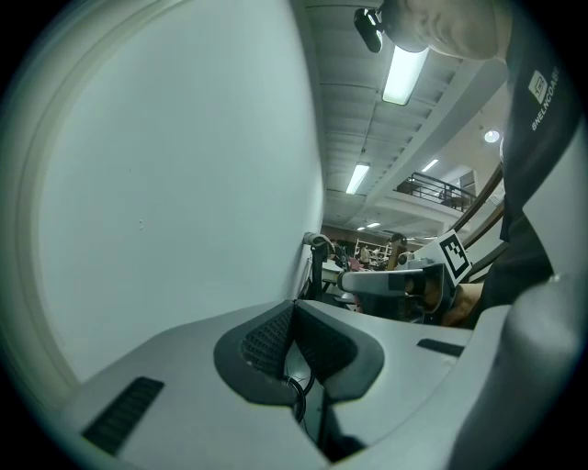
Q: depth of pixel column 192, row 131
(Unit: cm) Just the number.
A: 19.4
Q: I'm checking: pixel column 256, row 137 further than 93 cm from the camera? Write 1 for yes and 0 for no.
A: 0
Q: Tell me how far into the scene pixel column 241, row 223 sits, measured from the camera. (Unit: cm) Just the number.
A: 43.9
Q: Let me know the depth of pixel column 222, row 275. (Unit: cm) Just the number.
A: 39.4
